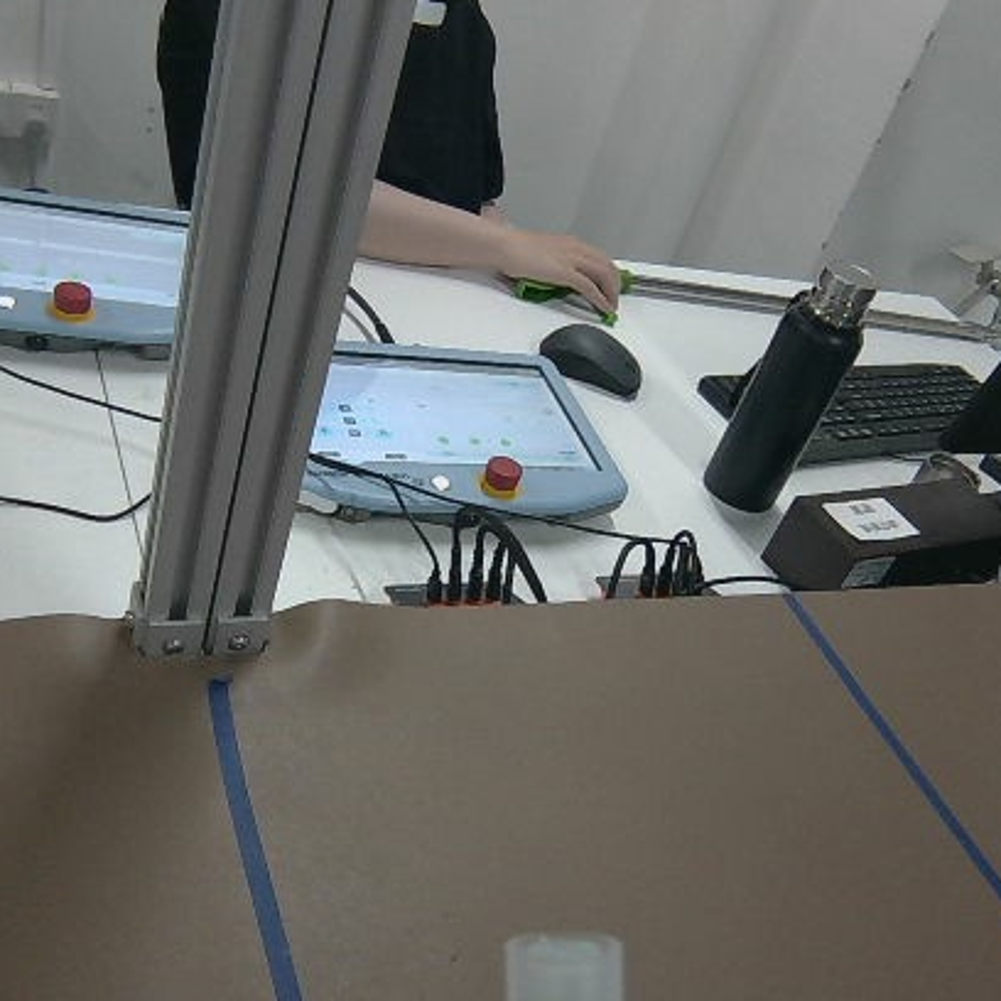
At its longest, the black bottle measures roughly nine inches.
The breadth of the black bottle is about three inches.
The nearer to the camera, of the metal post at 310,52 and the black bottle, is the metal post.
